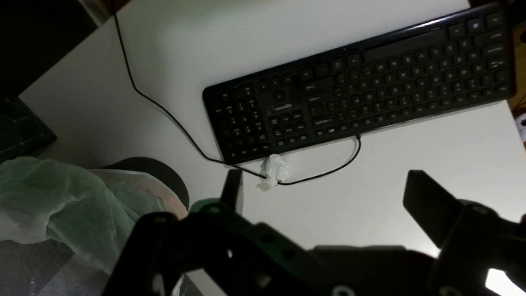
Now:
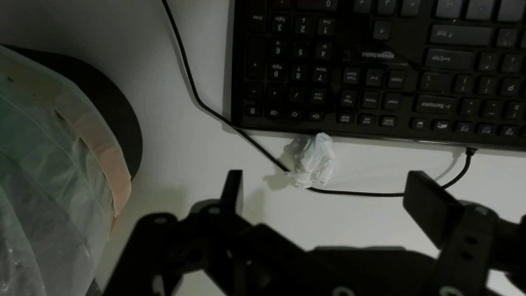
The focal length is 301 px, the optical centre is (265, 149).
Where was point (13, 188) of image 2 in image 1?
hidden
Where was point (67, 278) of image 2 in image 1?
hidden
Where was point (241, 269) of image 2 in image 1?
on the gripper
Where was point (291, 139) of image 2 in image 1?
[262, 161]
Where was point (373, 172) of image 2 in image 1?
[314, 163]
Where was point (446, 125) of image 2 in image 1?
[333, 129]
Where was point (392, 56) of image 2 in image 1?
[290, 105]
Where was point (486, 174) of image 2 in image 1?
[377, 144]
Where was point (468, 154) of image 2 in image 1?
[358, 138]
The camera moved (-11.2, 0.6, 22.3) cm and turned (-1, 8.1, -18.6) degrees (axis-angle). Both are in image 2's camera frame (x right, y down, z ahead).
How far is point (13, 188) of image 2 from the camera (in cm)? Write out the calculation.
Match in image 1: hidden, so can't triangulate
Depth by eye ≈ 13.5 cm
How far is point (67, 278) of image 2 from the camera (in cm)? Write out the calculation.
Match in image 1: hidden, so can't triangulate
Depth by eye ≈ 15.9 cm
